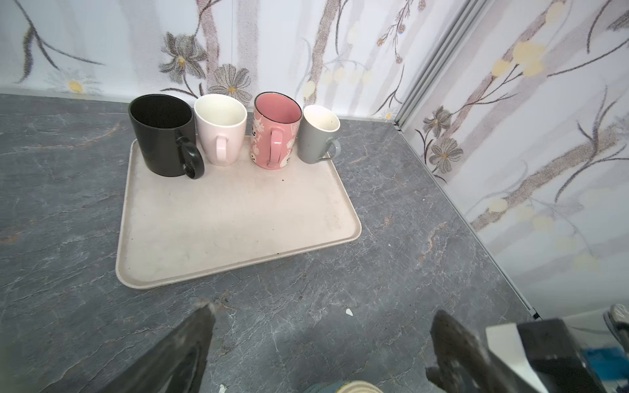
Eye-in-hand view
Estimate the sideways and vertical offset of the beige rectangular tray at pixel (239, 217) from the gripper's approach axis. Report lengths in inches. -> Shift 5 inches to the left and 5 inches down.
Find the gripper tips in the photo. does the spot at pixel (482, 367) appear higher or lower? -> The spot at pixel (482, 367) is lower in the photo.
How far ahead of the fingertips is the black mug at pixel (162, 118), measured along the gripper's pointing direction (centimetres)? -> Looks like 32 centimetres.
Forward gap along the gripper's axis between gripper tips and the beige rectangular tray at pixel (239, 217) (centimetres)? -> 26 centimetres.
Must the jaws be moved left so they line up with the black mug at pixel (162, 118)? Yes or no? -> yes
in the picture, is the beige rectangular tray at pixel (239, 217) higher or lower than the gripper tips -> In the picture, the beige rectangular tray at pixel (239, 217) appears higher than the gripper tips.
